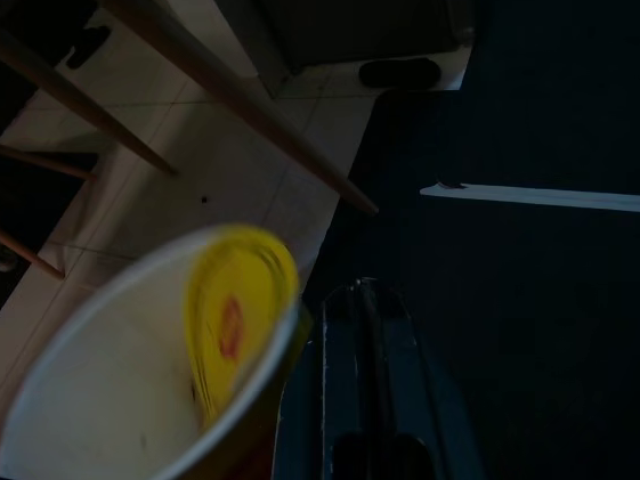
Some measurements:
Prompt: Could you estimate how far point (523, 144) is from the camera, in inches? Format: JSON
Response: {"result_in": 33.4}

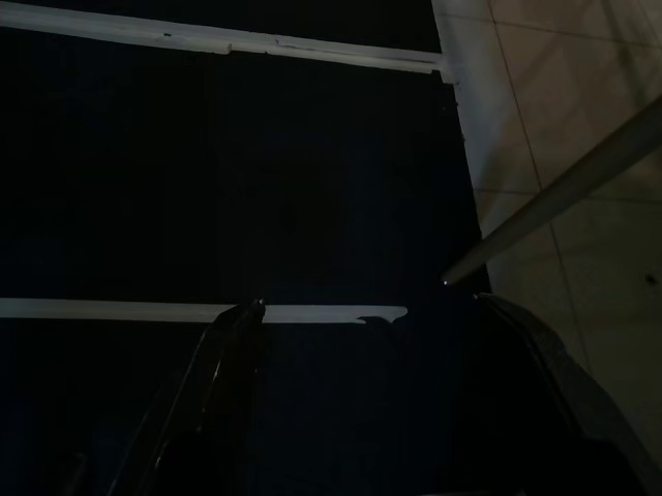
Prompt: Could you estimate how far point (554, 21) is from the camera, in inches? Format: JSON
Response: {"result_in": 39.8}

